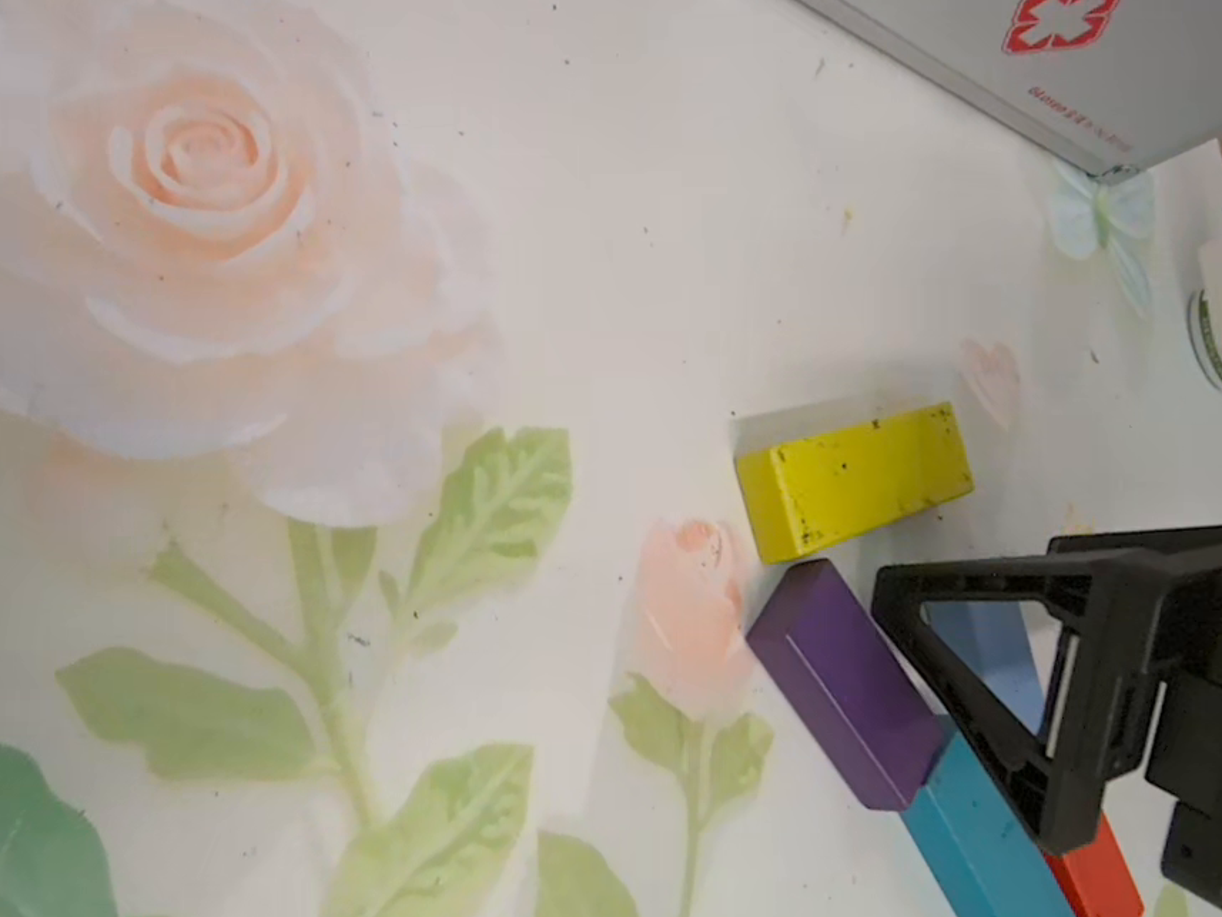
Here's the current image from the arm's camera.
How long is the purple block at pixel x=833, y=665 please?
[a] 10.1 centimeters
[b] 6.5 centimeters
[b] 6.5 centimeters
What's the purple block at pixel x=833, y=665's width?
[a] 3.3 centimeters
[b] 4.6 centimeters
[a] 3.3 centimeters
